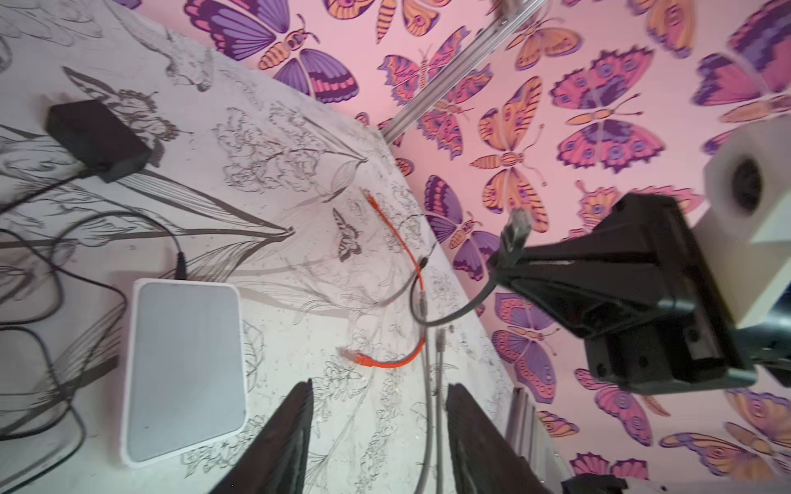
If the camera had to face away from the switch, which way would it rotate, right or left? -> right
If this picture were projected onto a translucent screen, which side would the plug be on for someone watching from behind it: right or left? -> left
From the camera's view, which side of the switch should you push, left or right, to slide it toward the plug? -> left
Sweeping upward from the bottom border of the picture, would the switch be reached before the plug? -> yes
